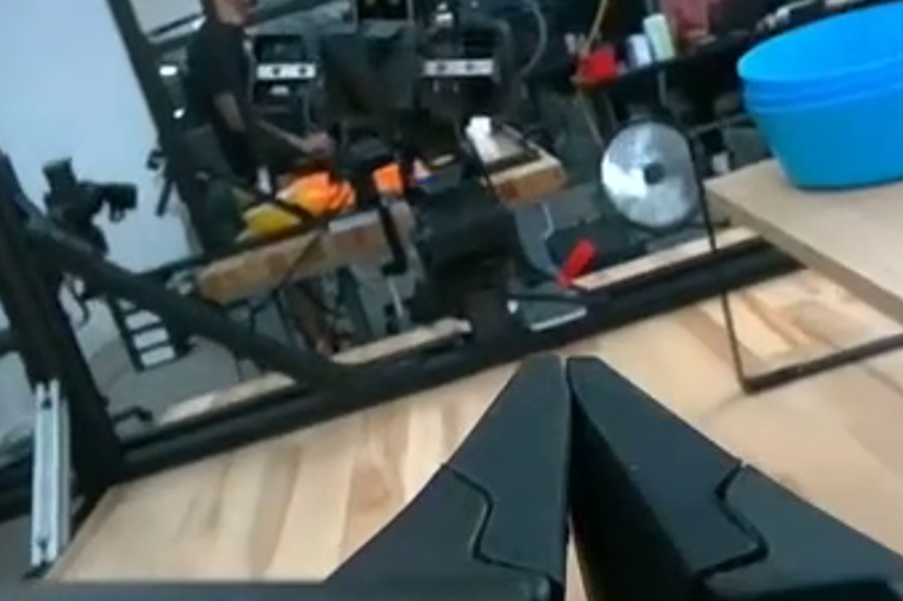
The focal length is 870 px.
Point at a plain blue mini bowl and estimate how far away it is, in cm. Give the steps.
Position in the image: (885, 134)
Edge pixels: (876, 88), (901, 178)
Size in the image = √((901 − 876)² + (178 − 88)²) = 93 px
Real size ≈ 4.4 cm
Distance = focal length × real size / size in the image = 870 × 4.4 / 93 = 41.2 cm
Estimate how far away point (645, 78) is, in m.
4.026
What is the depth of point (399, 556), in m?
0.060
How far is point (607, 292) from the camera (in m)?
0.802
